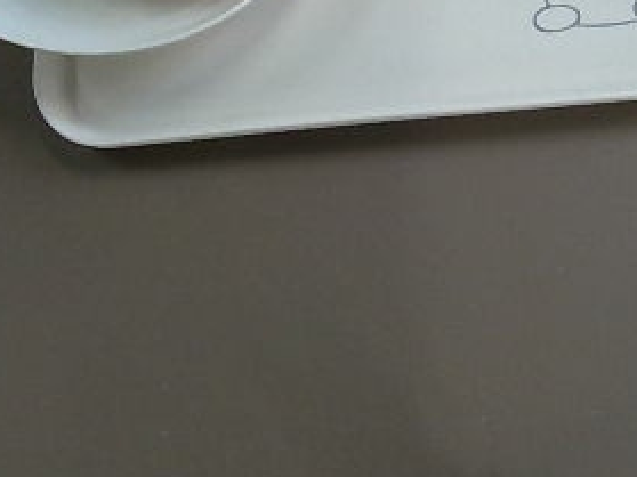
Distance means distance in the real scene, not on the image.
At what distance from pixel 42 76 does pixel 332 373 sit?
0.181 metres

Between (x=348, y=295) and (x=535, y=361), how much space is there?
7.8cm

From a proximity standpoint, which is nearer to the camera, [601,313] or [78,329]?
[601,313]

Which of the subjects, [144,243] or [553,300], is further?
[144,243]

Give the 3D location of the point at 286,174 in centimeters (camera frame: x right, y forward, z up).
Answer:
(-1.3, 44.3, 2.7)

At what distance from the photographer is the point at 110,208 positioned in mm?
455

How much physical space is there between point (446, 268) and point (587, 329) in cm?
6.0

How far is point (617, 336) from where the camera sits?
1.329 ft

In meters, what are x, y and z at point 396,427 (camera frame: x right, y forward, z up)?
(0.030, 0.416, -0.073)

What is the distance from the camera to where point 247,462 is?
16.72 inches

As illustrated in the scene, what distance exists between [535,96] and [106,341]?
20.2 centimetres

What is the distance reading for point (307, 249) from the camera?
43.5 cm

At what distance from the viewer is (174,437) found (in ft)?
1.419

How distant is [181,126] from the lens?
45.3cm

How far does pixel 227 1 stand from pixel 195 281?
120mm

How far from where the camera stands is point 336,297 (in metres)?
0.429

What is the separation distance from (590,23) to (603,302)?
4.54 inches

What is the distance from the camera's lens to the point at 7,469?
17.46 inches

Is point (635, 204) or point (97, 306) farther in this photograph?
point (97, 306)

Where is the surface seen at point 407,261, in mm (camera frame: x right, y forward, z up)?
(36, 426, -9)

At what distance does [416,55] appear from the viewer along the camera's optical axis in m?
0.439
